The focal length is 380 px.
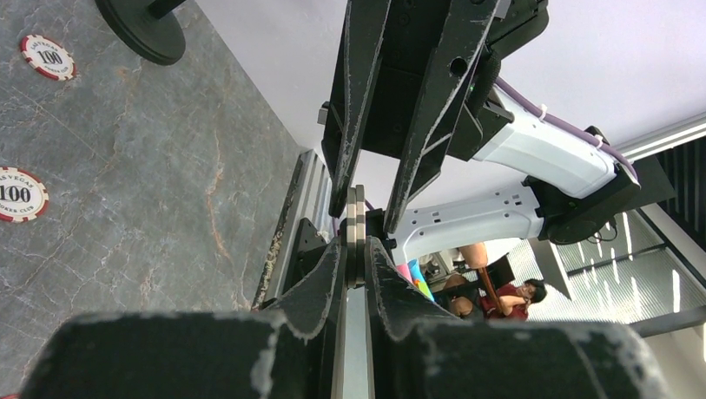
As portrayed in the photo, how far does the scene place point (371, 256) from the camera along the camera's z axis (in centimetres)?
11.6

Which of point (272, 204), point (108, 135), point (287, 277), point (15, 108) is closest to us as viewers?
point (15, 108)

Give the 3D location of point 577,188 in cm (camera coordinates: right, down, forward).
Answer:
(25.5, -1.2, 41.9)

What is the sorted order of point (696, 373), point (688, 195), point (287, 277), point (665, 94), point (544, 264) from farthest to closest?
1. point (688, 195)
2. point (696, 373)
3. point (544, 264)
4. point (665, 94)
5. point (287, 277)

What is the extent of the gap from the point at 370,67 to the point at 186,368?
159 mm

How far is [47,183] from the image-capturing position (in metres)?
0.29

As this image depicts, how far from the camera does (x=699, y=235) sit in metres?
3.57

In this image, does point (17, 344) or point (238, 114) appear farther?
point (238, 114)

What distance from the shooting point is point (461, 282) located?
3.50 m

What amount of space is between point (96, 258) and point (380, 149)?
0.795ft

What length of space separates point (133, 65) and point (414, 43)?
1.167 ft

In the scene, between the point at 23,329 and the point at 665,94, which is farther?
the point at 665,94

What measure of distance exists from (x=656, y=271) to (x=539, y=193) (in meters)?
4.58

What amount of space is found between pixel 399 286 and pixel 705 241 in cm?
481.8

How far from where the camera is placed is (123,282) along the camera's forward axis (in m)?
0.31

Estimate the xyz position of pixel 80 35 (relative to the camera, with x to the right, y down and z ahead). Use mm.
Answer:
(-262, -158, 364)

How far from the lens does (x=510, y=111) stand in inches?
13.06

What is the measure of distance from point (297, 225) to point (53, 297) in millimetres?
366

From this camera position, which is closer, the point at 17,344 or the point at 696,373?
the point at 17,344

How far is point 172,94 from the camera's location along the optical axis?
45.3 cm

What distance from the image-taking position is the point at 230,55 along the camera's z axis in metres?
0.62

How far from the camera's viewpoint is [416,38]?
0.624 feet

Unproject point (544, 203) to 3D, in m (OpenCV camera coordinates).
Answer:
(0.237, 0.005, 0.460)
